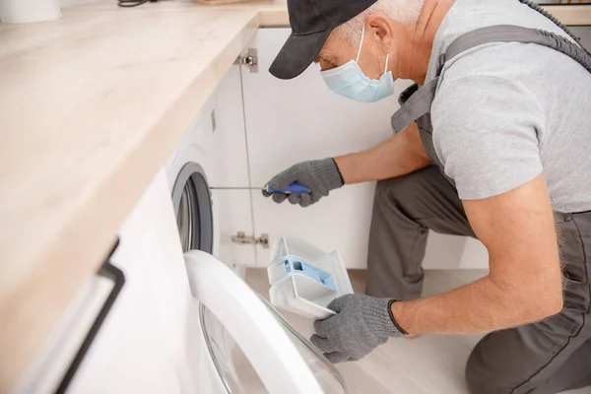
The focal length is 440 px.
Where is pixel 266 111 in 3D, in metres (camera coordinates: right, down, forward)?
(-0.08, -0.25, 1.27)

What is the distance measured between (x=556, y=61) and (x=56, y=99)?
2.47ft

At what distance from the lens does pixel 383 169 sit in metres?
1.27

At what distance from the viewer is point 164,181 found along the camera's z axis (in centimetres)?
53

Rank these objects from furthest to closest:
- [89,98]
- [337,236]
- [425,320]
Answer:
[337,236] > [425,320] > [89,98]

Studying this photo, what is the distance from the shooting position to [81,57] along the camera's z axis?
2.19 ft

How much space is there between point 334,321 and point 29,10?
3.30 ft

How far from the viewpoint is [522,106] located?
66 cm

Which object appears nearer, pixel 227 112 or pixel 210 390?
pixel 210 390

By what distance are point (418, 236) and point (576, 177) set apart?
552 millimetres

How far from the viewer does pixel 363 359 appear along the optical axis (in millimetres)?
1414

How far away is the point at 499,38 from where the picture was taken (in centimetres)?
71

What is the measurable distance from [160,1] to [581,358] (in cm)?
165

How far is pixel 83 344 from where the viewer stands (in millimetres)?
368

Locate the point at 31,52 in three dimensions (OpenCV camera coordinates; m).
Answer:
(-0.43, -0.23, 0.70)

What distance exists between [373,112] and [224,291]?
33.3 inches

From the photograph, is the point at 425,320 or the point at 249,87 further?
the point at 249,87

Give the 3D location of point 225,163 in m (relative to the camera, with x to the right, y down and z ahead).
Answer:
(-0.22, -0.11, 1.37)

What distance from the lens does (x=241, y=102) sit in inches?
49.5

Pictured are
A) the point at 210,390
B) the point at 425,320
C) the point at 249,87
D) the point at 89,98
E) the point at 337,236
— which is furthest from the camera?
the point at 337,236

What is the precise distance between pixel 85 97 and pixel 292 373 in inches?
15.9

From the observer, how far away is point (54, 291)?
0.89 feet

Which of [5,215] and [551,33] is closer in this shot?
[5,215]
